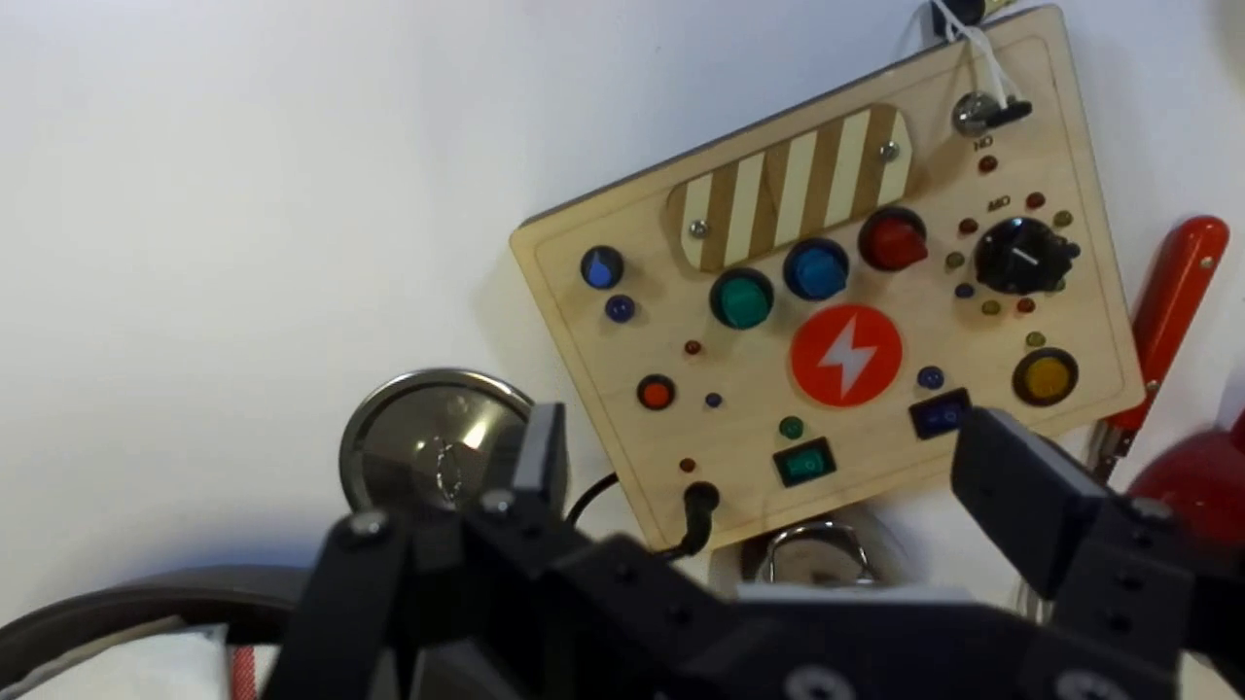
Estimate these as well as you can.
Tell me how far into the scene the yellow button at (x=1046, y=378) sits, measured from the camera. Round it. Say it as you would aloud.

twenty-five centimetres

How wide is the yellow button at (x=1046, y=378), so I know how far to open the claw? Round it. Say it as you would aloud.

two centimetres

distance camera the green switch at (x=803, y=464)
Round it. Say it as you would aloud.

twenty-six centimetres

